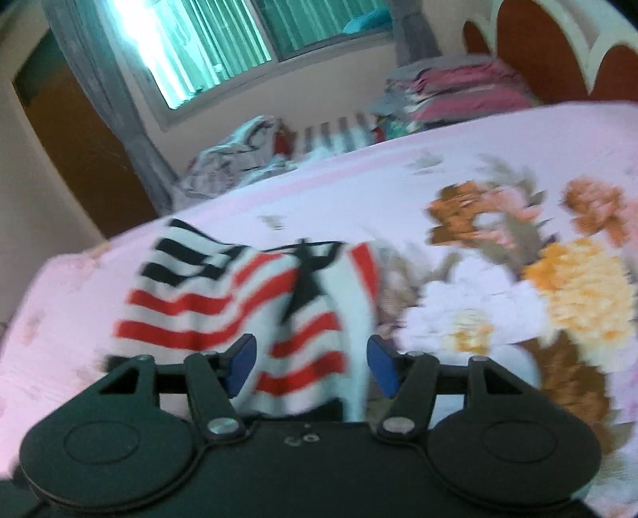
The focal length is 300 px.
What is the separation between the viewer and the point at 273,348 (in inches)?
9.33

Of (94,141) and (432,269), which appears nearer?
(432,269)

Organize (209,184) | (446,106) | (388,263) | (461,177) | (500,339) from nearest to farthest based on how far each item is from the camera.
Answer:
(500,339) < (388,263) < (461,177) < (446,106) < (209,184)

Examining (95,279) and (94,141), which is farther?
(94,141)

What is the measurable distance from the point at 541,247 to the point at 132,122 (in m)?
2.181

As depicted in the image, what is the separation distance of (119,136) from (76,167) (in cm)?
70.4

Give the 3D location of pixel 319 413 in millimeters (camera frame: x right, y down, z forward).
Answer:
(4, 97, 187)

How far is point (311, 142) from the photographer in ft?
4.769

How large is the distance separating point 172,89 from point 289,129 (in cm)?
92.2

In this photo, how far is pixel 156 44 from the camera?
134.7 centimetres

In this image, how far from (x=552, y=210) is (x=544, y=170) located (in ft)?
0.270

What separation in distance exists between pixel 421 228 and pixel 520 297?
0.129 meters

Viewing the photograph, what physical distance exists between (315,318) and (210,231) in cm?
29.7

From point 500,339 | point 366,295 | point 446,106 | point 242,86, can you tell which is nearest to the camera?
point 500,339

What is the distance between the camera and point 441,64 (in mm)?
795

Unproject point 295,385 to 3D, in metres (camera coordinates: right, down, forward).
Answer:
(-0.014, 0.084, 0.210)

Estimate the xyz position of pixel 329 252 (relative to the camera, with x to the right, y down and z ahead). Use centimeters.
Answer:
(1.5, -2.1, 31.0)

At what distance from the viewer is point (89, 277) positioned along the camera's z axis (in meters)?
0.561

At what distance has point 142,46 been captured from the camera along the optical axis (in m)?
1.299

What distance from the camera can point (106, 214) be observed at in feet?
6.866

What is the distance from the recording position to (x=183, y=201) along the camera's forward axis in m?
1.274

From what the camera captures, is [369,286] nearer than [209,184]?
Yes

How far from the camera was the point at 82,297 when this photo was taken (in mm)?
505
